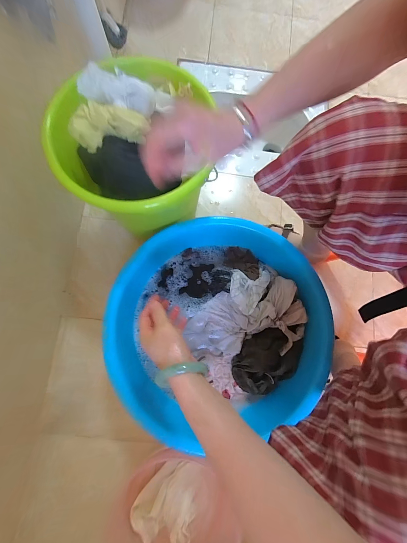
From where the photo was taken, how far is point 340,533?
0.162 meters

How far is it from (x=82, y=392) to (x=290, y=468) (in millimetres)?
596

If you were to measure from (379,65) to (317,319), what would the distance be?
1.460ft

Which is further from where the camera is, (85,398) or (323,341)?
(85,398)

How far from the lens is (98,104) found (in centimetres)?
36.8

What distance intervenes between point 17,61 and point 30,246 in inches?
15.26

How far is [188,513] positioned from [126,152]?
31.89 inches

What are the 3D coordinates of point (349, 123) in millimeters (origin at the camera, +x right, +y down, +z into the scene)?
(156, -158, 237)

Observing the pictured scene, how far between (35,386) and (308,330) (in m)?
0.703

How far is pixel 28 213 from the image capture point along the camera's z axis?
57.9 centimetres

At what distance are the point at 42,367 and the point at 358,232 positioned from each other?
760 millimetres

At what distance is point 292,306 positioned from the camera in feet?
1.719

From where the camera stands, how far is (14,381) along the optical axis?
0.539 meters

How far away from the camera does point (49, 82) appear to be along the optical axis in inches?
18.86

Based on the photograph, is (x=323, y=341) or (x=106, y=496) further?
(x=106, y=496)

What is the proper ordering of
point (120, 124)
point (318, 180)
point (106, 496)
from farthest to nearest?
1. point (106, 496)
2. point (120, 124)
3. point (318, 180)

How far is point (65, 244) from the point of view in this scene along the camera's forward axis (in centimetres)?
63.7

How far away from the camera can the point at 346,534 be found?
6.45 inches

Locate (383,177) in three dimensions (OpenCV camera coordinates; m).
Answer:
(0.204, -0.106, 0.251)

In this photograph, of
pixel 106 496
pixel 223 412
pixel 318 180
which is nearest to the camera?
pixel 223 412

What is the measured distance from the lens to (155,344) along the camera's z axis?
0.295 m

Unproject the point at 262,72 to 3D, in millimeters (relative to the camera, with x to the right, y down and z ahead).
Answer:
(214, -717, 801)

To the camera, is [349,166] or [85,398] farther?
[85,398]
